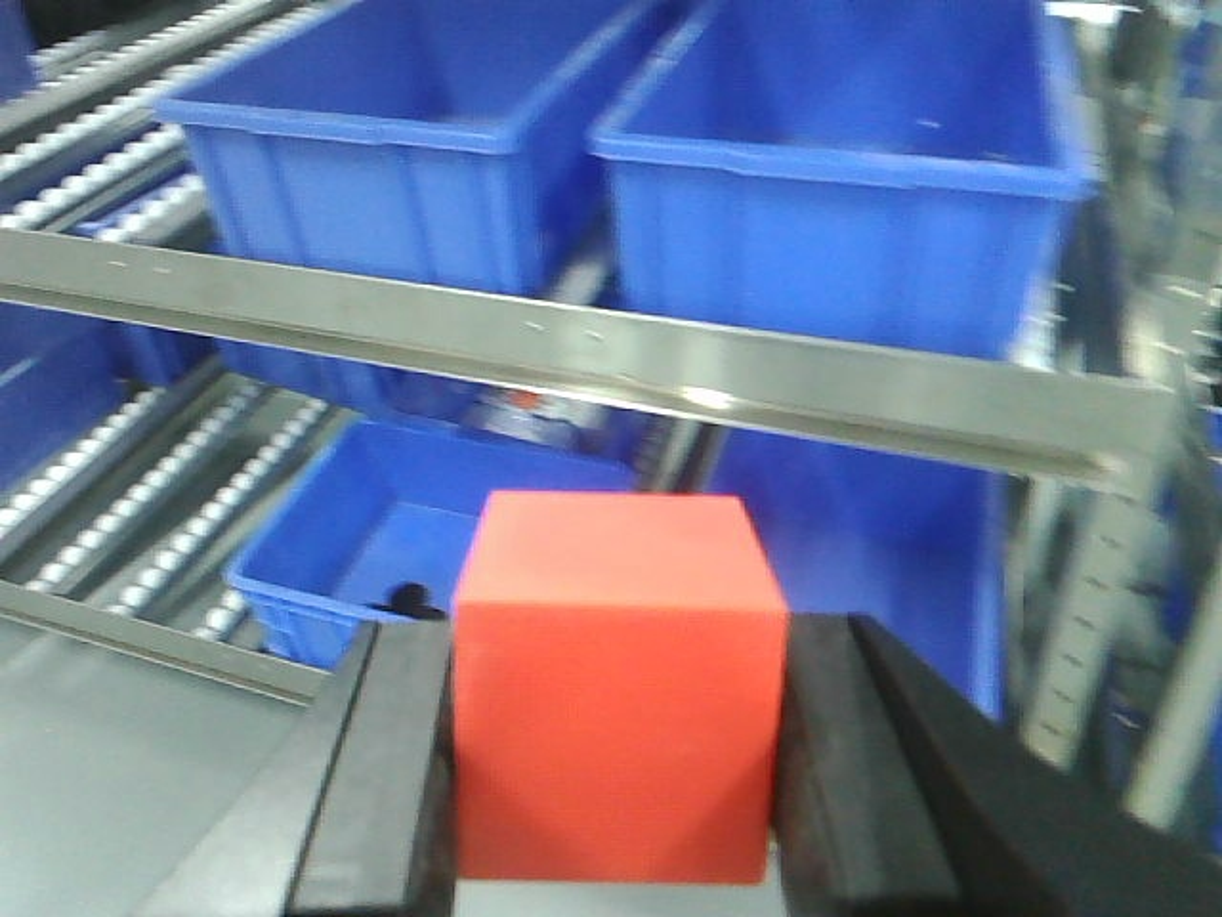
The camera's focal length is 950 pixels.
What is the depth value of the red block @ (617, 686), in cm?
around 9.9 cm
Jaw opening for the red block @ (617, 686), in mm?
around 35 mm
